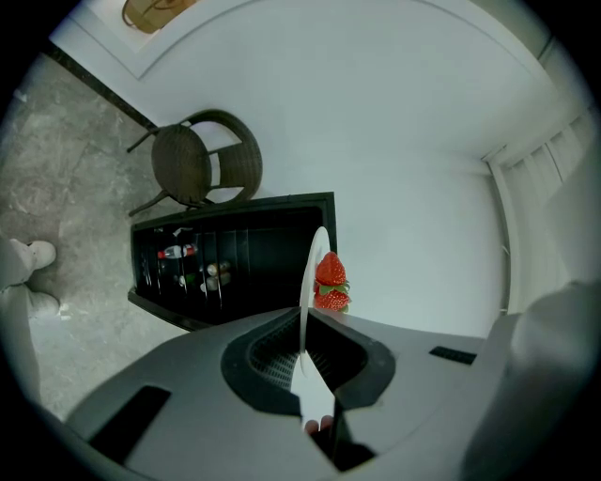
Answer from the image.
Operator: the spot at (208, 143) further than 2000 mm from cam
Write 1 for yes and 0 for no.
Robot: 0
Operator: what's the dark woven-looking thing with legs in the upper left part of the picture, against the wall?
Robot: a chair
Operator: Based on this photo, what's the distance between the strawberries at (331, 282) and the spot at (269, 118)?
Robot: About 921 mm.
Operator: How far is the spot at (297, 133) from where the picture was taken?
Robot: About 800 mm.
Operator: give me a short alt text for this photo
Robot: gripper holding a plate near red strawberries
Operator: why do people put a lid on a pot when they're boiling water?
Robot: the lid traps heat and steam so the water boils faster.
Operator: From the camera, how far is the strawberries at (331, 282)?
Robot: About 133 mm.
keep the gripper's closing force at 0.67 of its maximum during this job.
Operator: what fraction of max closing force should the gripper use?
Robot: 0.67 of maximum
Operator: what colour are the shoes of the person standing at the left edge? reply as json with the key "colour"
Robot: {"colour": "white"}
